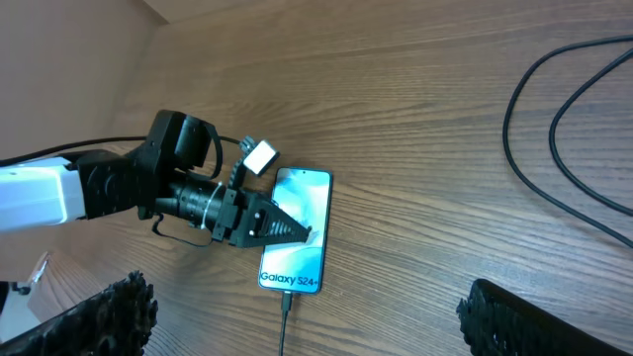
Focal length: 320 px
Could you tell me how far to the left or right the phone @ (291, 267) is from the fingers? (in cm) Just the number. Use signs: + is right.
-2.9
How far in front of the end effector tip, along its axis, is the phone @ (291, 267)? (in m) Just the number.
0.246
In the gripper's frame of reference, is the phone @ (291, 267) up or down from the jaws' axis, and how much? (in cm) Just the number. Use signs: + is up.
-19.8
